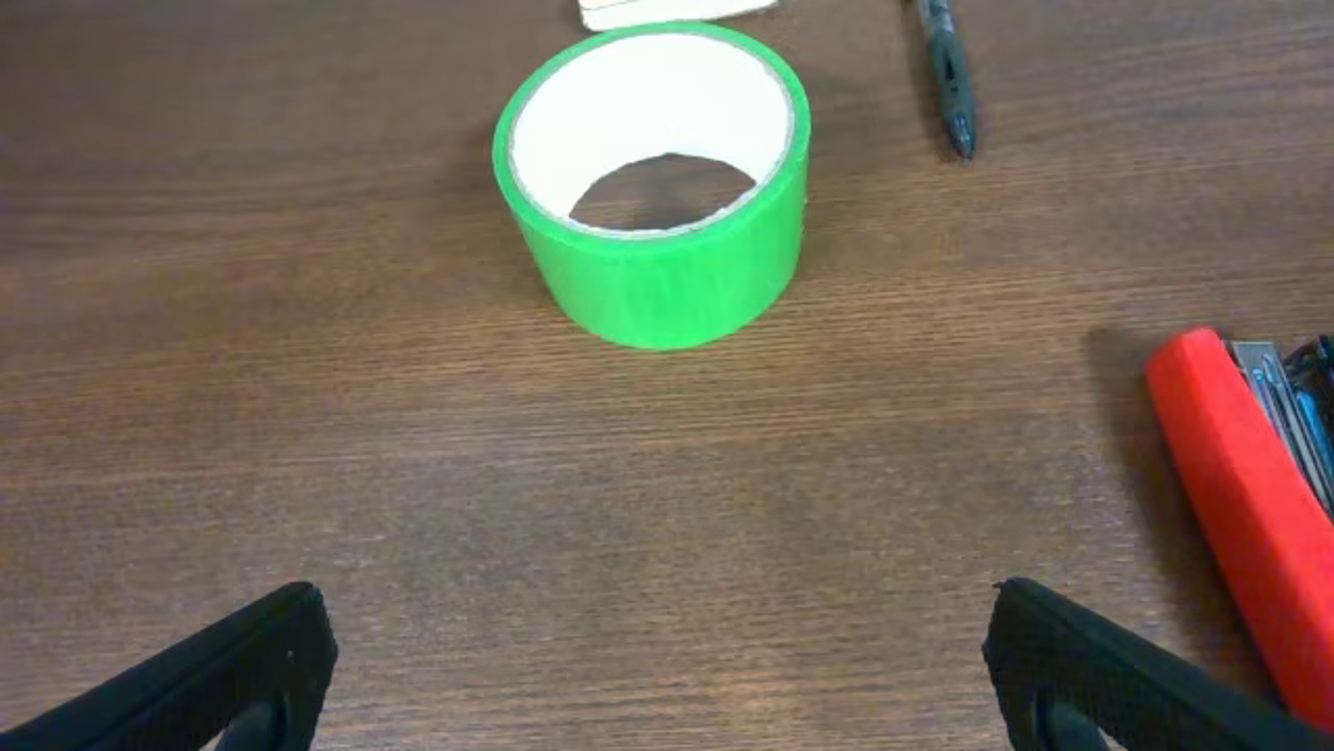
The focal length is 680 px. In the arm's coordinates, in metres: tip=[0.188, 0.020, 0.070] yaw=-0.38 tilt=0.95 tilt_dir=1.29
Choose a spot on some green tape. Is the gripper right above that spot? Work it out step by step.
Green tape: at (659, 90)
Where the gripper would land: (706, 667)
Gap right in the picture ≈ -0.011 m
Gap up in the picture ≈ 0.172 m
Picture right, in the arm's axes = (cos(yaw), sin(yaw)) = (cos(-0.38), sin(-0.38)) = (0.929, -0.371)
Picture up, in the arm's axes = (-sin(yaw), cos(yaw)) = (0.371, 0.929)
Move = gap right · picture right + gap up · picture up = -0.011 · (0.929, -0.371) + 0.172 · (0.371, 0.929) = (0.054, 0.164) m
New position = tip + move = (0.188, 0.020) + (0.054, 0.164) = (0.242, 0.184) m
Distance to move = √(0.054² + 0.164²) = 0.173 m
Lined up (within 0.02 m)? 0.173 ≥ 0.02, so no
